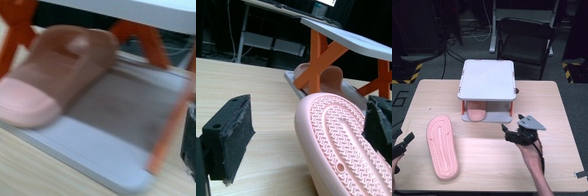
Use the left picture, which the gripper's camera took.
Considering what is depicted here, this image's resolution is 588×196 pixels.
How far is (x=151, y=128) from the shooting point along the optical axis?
313 mm

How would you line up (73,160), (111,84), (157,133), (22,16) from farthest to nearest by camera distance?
1. (111,84)
2. (22,16)
3. (157,133)
4. (73,160)

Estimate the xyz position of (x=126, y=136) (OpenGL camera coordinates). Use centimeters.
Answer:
(3.2, -4.5, -29.5)

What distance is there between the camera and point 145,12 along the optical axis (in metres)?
0.150

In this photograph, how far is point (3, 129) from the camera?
11.52 inches

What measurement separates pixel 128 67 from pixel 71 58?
0.102 m

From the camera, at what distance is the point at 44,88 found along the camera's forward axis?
30.1cm

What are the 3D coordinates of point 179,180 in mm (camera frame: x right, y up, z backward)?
(82, -85, -267)

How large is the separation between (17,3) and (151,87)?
0.738 feet

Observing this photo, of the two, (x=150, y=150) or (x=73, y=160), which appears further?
(x=150, y=150)

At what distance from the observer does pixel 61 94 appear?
305mm

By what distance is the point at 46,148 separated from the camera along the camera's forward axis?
269mm

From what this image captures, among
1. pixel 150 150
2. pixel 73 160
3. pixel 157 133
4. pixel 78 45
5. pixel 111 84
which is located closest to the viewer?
pixel 73 160

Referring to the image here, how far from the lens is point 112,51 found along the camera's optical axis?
0.410 metres

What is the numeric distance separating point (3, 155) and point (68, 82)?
120mm

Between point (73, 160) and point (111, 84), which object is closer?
point (73, 160)

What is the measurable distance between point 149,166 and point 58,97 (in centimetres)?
12.8

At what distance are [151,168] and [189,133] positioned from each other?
0.170 meters

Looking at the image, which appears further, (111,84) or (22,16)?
(111,84)

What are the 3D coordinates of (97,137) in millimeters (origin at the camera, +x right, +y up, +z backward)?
(-1, -45, -287)

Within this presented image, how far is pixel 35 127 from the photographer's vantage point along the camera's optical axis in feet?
0.937

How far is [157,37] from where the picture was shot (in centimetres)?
42.2
